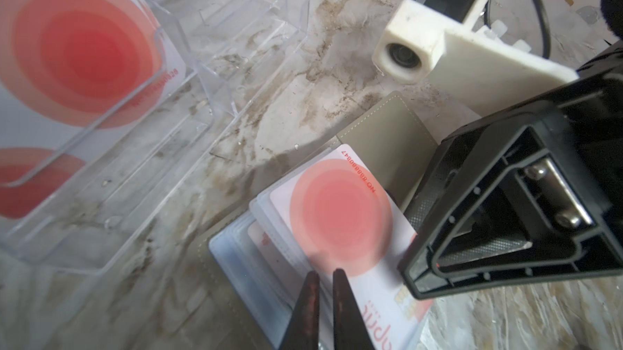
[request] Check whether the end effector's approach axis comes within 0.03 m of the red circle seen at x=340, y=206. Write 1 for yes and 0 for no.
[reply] 1
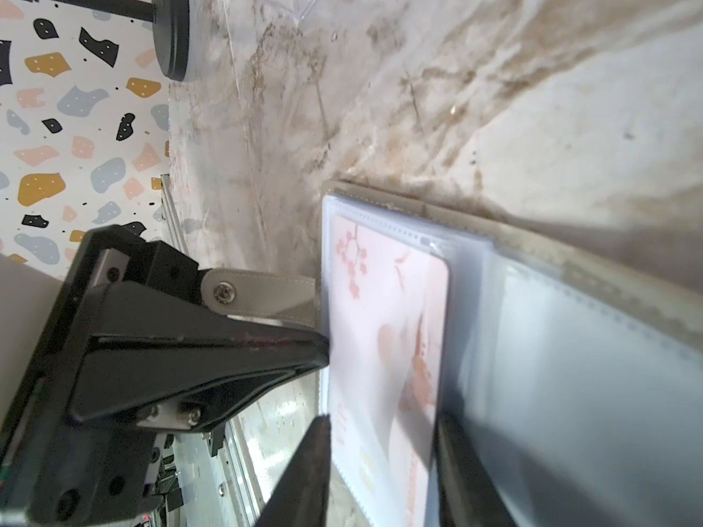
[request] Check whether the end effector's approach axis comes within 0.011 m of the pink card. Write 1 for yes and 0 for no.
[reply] 0
